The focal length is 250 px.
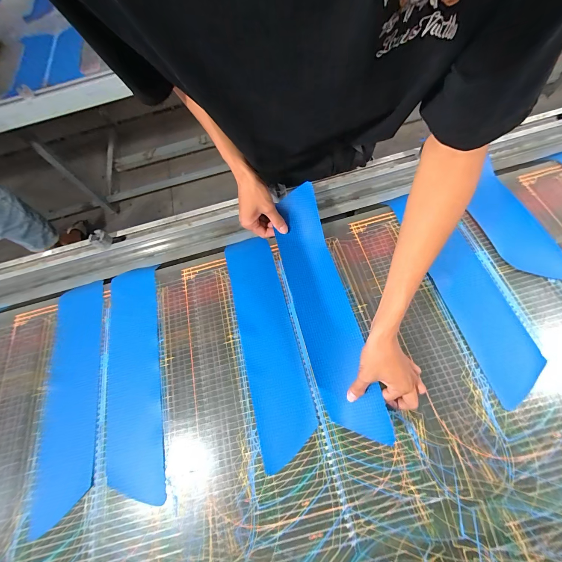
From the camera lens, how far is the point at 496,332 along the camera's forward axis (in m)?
0.46

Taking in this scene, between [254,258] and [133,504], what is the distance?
0.49 metres

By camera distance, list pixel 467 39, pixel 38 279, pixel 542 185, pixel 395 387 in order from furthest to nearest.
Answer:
pixel 38 279 → pixel 542 185 → pixel 395 387 → pixel 467 39

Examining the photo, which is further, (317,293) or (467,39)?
(317,293)

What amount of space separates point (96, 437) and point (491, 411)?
68.6 cm

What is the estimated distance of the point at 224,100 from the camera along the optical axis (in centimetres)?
28.5

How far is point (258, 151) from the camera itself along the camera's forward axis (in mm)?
386

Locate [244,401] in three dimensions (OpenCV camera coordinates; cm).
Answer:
(-6.6, 21.8, 45.6)

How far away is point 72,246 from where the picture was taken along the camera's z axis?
624 mm

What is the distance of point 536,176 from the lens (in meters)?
0.56

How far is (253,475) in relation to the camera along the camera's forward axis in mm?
410

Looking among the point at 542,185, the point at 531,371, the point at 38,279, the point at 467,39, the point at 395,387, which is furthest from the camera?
the point at 38,279

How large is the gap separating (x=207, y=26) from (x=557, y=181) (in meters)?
0.74

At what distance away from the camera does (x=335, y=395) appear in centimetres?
43.4

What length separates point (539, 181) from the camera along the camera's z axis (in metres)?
0.56

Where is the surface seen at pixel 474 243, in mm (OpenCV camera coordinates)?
(401, -78, 522)

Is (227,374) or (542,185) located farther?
(542,185)

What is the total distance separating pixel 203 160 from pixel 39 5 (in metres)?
1.11

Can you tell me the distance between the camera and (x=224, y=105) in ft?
0.96

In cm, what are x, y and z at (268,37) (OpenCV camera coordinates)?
(-1.2, -22.3, 23.1)

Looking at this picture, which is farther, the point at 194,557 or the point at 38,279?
the point at 38,279

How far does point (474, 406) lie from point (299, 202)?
475 millimetres

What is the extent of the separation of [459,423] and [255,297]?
41.7 cm
